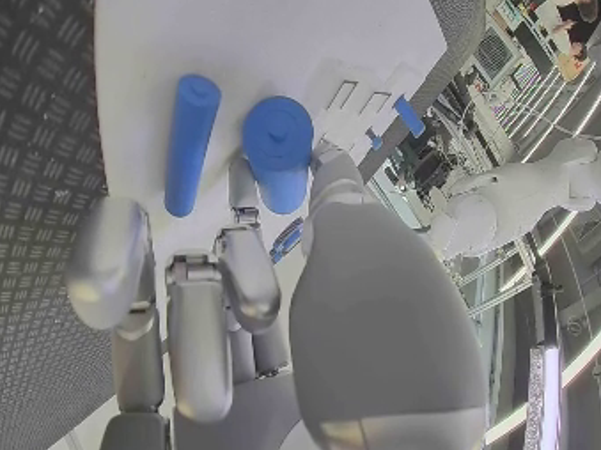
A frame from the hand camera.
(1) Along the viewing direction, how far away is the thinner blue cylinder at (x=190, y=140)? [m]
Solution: Roughly 0.069 metres from the viewpoint.
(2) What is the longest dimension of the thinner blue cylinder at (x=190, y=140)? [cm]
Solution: I'd put the thinner blue cylinder at (x=190, y=140) at 4.7 centimetres.
